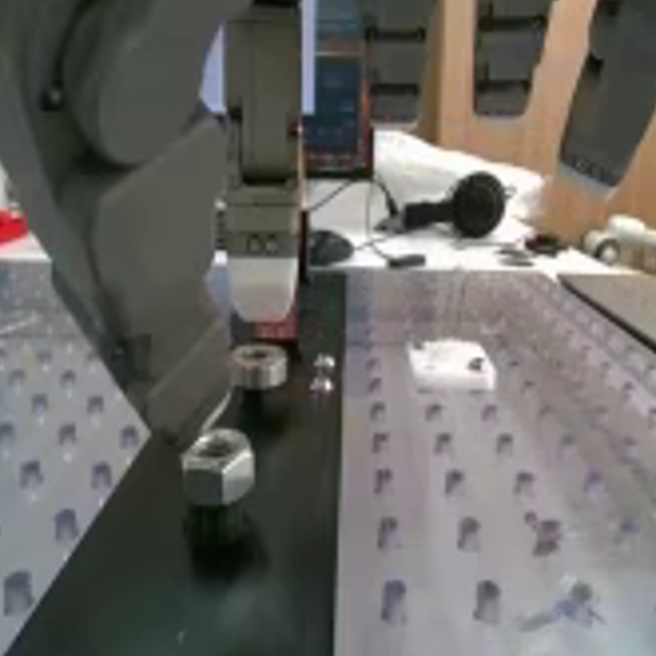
Where in the image do you see the larger nut, and how far from the camera (in centimetres)? Not visible? Then just say None.
216,471, 14.9 cm
